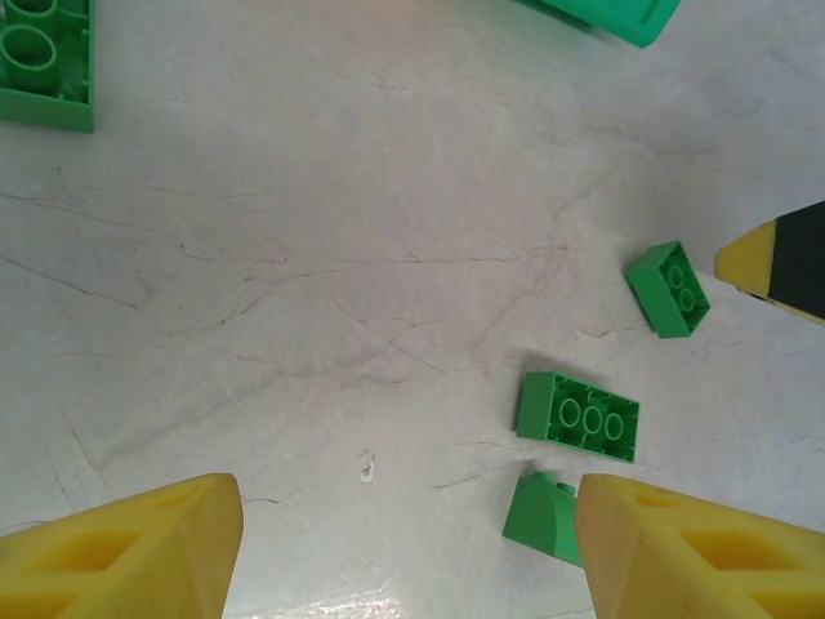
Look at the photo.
Say which is nearer to the lens: the small green studded plastic brick seen at x=663, y=280 or the green lego seen at x=539, y=522. The green lego
open gripper how much for the small green studded plastic brick seen at x=663, y=280 in m? 0.039 meters
Based on this photo, what's the distance between the green lego seen at x=539, y=522 and the small green studded plastic brick seen at x=663, y=280 in m? 0.151 meters
How long is the small green studded plastic brick seen at x=663, y=280, measured along its longest visible side in m? 0.054 meters
